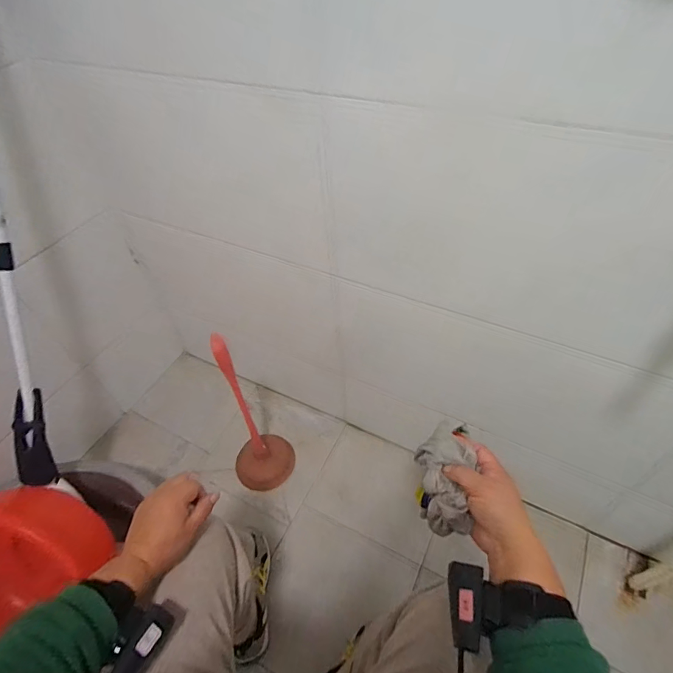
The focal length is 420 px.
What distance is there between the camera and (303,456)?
1.031 m

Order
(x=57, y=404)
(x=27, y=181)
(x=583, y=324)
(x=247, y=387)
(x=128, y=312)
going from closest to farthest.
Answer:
(x=583, y=324) < (x=27, y=181) < (x=57, y=404) < (x=128, y=312) < (x=247, y=387)

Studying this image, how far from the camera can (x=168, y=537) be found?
1.519 ft

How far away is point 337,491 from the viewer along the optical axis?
985mm

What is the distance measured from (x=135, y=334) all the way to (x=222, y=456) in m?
0.402

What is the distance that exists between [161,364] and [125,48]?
758 millimetres

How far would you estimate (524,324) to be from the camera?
660mm

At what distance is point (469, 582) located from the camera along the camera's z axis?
396 millimetres

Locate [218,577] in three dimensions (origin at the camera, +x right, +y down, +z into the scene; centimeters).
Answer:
(-14.7, 29.9, 51.6)

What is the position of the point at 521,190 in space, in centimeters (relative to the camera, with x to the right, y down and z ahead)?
(24.2, -19.2, 54.3)

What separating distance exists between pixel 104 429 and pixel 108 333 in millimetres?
258

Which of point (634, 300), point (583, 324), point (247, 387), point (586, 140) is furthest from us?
point (247, 387)

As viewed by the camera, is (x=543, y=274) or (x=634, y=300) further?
(x=543, y=274)

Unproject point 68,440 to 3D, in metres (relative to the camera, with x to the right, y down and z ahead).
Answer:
(-0.651, 0.252, 1.009)

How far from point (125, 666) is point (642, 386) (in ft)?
2.299

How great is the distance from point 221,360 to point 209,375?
0.419 metres

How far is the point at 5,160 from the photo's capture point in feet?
2.249

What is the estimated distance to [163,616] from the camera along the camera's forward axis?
425 millimetres

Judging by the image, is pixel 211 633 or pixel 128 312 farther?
pixel 128 312

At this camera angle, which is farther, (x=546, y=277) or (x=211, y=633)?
(x=546, y=277)

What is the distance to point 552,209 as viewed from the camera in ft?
1.754

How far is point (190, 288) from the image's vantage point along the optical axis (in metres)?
1.191

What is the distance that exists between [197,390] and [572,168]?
0.964 metres
